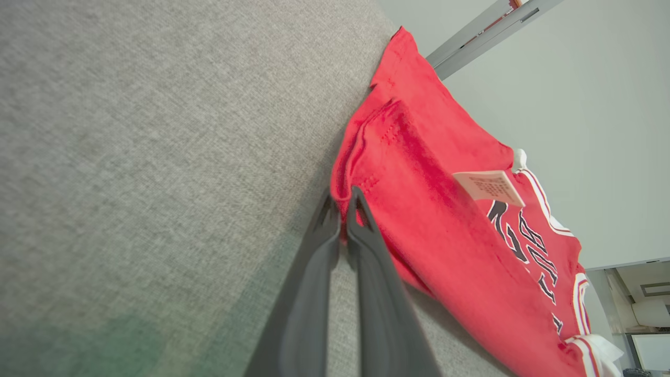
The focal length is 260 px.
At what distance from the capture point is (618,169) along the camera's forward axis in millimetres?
632

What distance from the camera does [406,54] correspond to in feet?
0.784

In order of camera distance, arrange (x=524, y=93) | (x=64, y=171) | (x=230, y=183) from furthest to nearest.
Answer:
(x=524, y=93), (x=230, y=183), (x=64, y=171)

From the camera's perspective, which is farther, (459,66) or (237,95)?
(459,66)

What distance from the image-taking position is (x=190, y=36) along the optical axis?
113 mm

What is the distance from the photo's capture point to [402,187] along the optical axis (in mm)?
152

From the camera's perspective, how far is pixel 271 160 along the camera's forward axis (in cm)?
11.5

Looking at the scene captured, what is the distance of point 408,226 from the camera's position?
14.6cm

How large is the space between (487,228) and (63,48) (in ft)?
0.809

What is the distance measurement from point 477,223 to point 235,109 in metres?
0.176

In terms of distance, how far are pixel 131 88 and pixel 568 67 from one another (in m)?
0.747

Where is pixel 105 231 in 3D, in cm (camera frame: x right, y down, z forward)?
(-6.9, 1.5, 7.5)

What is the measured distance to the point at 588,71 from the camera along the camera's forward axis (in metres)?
0.516

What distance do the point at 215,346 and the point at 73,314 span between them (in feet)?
0.134

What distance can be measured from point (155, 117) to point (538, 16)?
68.2 centimetres

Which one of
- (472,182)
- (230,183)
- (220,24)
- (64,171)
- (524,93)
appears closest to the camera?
(64,171)

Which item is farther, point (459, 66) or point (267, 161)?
point (459, 66)

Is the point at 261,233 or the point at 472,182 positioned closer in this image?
the point at 261,233

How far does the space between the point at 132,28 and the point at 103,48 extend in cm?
1.6

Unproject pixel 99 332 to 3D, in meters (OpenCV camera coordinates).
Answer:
(-0.066, 0.042, 0.067)

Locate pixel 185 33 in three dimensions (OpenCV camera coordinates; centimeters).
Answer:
(-6.7, -6.6, 11.2)

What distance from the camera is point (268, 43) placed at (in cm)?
14.0

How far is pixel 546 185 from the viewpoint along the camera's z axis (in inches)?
28.80
